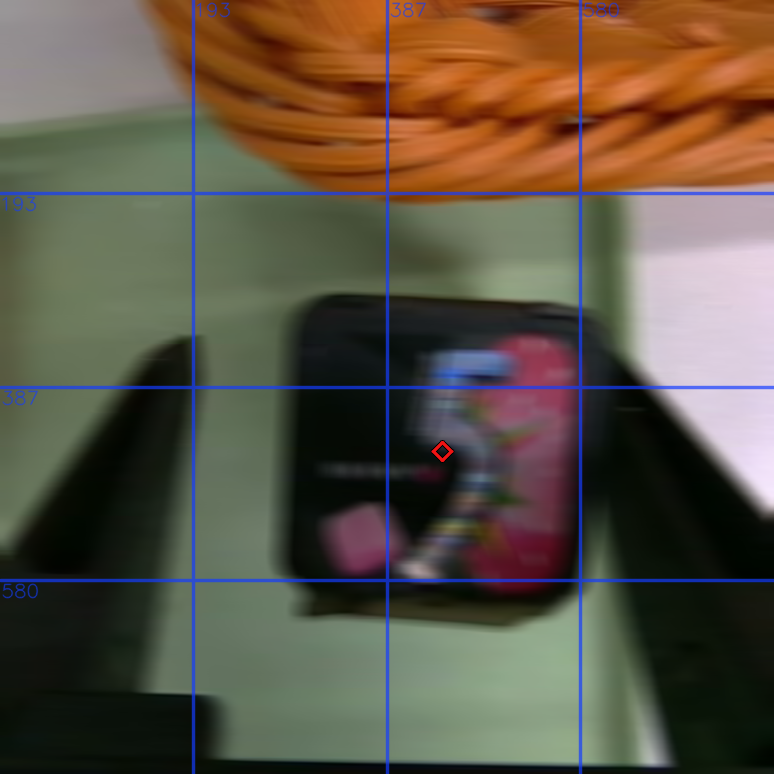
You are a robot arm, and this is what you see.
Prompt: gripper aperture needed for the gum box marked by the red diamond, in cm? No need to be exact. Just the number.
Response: 4

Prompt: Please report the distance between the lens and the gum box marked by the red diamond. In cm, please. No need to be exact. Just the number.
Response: 9

